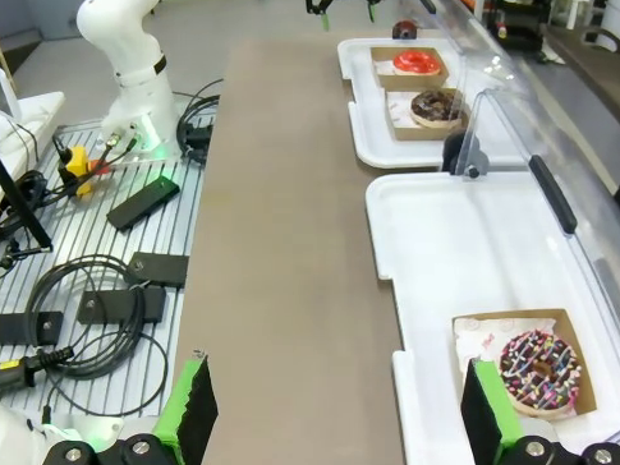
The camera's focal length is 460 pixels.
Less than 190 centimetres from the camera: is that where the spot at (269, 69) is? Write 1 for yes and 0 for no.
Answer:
1
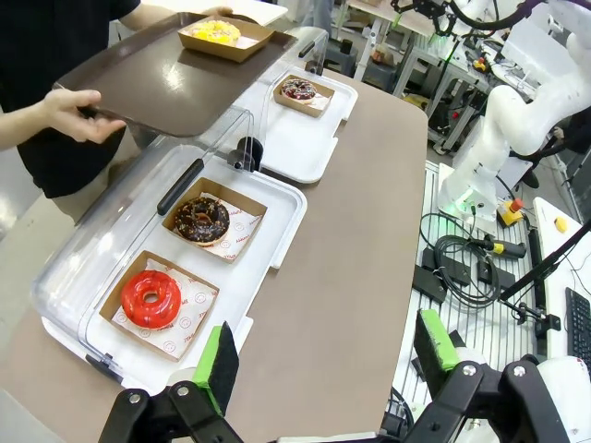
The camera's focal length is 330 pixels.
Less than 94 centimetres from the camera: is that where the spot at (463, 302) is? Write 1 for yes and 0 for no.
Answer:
1
